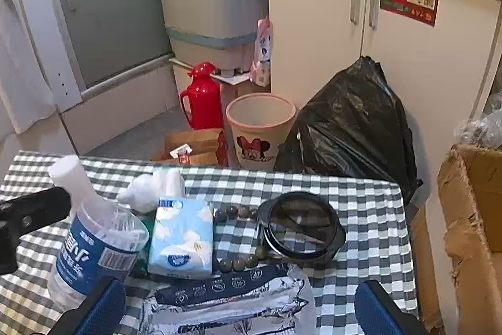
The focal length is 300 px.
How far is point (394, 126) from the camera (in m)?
0.60
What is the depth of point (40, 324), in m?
0.22
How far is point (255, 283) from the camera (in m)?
0.21
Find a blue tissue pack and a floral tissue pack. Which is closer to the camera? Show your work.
Blue tissue pack: at (183, 228), depth ≈ 25.0 cm
Floral tissue pack: at (234, 330), depth ≈ 18.0 cm
Depths: 18.0 < 25.0
Closer to the camera: floral tissue pack
